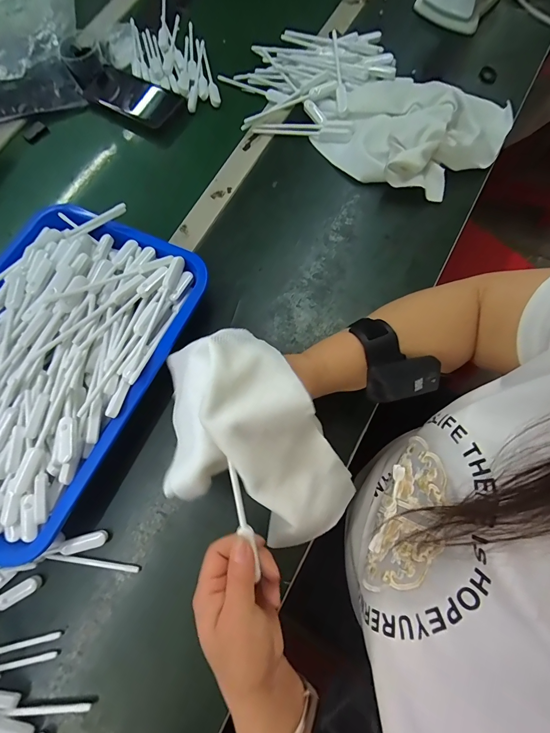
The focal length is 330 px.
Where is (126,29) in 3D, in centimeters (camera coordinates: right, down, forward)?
(-25.4, -57.6, 57.1)

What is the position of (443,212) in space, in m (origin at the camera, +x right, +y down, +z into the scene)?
(0.223, -0.205, 0.445)

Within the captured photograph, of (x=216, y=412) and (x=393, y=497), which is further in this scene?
(x=393, y=497)

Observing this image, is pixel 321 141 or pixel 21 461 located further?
pixel 321 141

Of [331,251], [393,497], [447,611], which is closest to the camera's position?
[447,611]

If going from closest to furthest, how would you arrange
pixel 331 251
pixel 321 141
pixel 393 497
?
pixel 393 497
pixel 331 251
pixel 321 141

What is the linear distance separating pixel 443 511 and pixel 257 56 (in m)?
0.69

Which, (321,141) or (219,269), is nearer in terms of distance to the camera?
(219,269)

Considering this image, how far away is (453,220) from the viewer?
1.473 feet

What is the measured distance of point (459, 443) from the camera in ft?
0.88

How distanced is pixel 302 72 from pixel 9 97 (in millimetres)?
465

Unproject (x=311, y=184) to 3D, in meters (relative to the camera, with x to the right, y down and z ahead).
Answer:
(0.052, -0.257, 0.474)

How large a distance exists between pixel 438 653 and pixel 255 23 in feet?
2.88

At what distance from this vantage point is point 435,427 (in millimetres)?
293

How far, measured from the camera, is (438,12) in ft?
1.72

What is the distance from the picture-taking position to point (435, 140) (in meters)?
0.42

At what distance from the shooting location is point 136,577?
0.34 meters

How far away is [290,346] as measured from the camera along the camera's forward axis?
1.318 ft

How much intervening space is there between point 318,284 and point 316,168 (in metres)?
0.19

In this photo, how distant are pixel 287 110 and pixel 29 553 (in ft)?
2.12

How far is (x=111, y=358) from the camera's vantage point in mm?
340

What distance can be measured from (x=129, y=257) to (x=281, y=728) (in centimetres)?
45.6

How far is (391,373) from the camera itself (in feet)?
0.96
